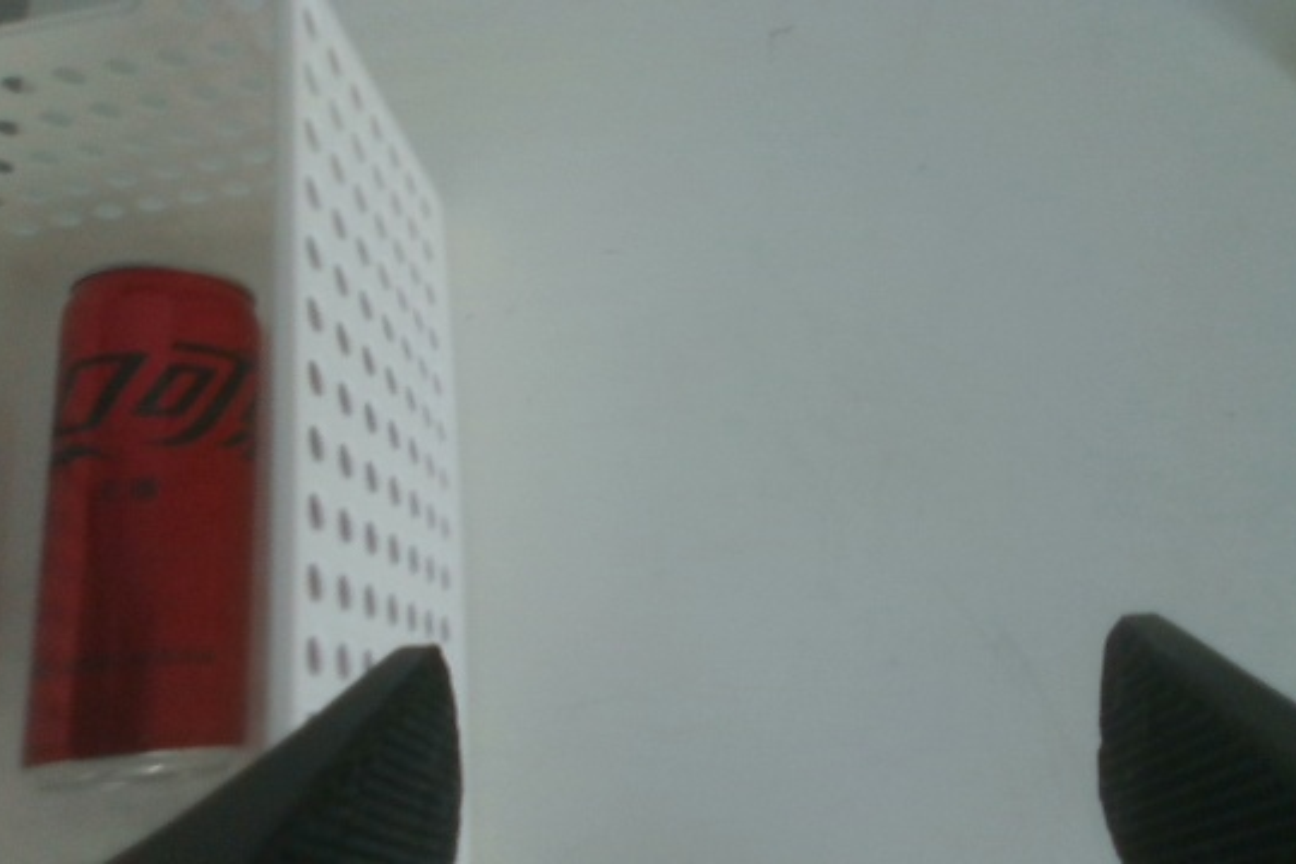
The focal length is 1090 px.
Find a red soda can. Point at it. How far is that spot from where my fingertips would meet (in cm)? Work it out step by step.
Where the fingertips would meet: pixel (788, 715), depth ≈ 11.9 cm
Red soda can: pixel (152, 514), depth ≈ 29.7 cm
Forward = object depth - fingertip depth = 29.7 - 11.9 = 17.8 cm
Right of the fingertips ≈ -16.7 cm
Down from the fingertips ≈ -0.9 cm
Distance = sqrt(forward^2 + right^2 + down^2) = sqrt(17.8^2 + (-16.7)^2 + (-0.9)^2) = 24.4 cm
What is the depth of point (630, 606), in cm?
34.5
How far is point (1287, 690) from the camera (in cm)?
32.2
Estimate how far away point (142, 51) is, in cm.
29.7
